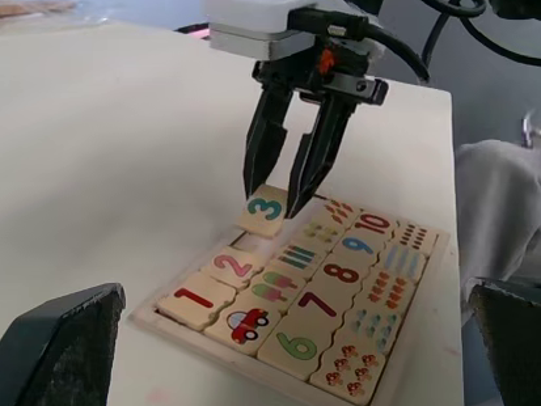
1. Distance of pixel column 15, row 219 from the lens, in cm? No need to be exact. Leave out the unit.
30
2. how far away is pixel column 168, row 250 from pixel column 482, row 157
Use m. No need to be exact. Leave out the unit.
0.71
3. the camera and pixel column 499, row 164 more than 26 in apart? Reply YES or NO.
YES
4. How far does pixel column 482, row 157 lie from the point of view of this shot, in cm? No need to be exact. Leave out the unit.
87
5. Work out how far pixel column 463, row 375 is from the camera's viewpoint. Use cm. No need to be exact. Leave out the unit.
27
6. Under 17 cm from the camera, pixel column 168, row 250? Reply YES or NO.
NO
